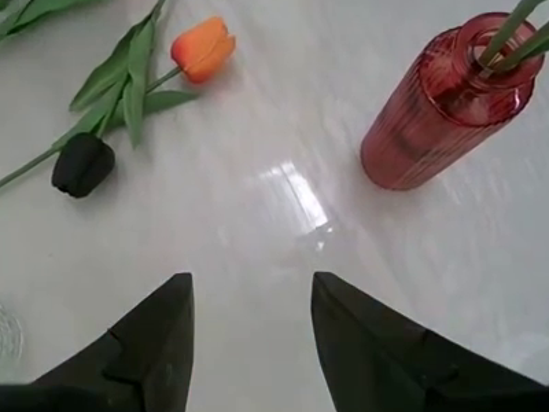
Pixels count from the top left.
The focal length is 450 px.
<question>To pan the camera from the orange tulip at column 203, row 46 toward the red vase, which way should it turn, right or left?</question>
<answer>right</answer>
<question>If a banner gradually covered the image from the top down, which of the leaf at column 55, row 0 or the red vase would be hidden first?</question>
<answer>the leaf</answer>
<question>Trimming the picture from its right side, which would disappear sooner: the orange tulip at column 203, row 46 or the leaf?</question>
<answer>the orange tulip</answer>
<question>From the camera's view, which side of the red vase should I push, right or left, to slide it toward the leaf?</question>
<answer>right</answer>
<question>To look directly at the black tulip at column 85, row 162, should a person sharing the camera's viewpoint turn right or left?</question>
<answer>left</answer>
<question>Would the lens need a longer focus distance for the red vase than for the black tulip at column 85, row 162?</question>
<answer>no</answer>
